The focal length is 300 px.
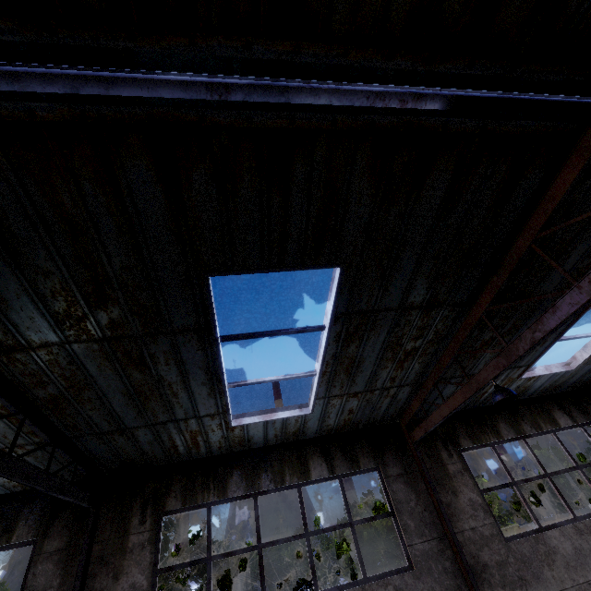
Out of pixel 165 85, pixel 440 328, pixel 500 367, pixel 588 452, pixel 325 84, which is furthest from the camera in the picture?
pixel 588 452

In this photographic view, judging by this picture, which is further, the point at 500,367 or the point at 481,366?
the point at 481,366

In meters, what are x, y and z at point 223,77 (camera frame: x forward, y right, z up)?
(2.59, -0.64, 1.92)

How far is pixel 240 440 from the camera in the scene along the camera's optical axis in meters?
7.48

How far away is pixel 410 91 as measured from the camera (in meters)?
2.90

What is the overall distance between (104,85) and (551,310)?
230 inches

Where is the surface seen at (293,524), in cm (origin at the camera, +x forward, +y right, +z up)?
(7819, -61, -6072)

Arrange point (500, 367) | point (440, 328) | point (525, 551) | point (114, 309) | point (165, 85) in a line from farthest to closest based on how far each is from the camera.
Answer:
point (525, 551)
point (440, 328)
point (500, 367)
point (114, 309)
point (165, 85)

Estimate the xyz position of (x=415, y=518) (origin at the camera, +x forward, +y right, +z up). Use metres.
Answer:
(7.23, 2.92, -5.45)

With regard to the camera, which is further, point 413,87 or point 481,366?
point 481,366

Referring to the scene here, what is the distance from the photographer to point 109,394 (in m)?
5.23

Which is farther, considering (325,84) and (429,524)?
(429,524)

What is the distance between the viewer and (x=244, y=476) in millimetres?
7516

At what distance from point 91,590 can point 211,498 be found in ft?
8.51

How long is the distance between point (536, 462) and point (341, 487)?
19.0ft

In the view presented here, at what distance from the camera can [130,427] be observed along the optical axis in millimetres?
6062

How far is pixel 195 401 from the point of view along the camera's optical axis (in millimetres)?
5910

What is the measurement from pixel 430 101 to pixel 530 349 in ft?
13.3

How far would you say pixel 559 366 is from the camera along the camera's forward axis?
28.7ft

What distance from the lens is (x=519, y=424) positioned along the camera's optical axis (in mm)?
9078

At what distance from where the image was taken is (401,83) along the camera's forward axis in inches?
115

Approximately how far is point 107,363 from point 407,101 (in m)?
5.35

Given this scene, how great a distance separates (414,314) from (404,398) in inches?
134
